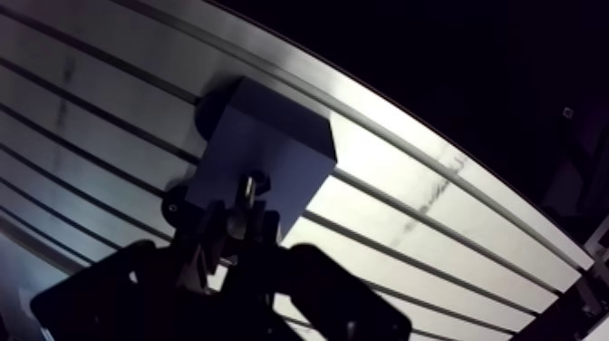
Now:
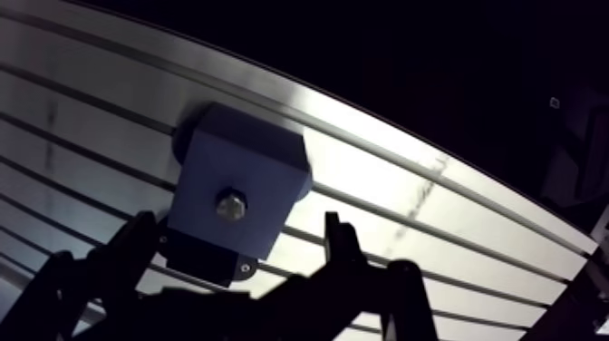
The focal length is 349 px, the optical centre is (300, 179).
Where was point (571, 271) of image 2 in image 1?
[565, 284]
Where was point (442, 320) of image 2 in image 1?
[439, 316]
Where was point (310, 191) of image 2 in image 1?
[329, 176]
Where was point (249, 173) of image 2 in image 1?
[277, 156]
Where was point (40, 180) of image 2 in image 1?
[50, 138]
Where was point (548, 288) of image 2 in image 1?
[541, 297]
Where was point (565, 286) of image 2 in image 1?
[556, 297]
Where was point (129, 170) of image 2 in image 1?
[145, 135]
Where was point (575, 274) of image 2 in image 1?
[567, 287]
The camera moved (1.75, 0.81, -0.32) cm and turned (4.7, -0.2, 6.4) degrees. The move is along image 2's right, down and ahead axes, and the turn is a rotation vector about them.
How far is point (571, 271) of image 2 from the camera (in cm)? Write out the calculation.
In image 1: (565, 284)
Lens distortion: too large to triangulate
Depth by eye ≈ 37.2 cm
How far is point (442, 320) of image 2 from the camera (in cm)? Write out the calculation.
In image 1: (439, 316)
Lens distortion: too large to triangulate
Depth by eye ≈ 38.8 cm
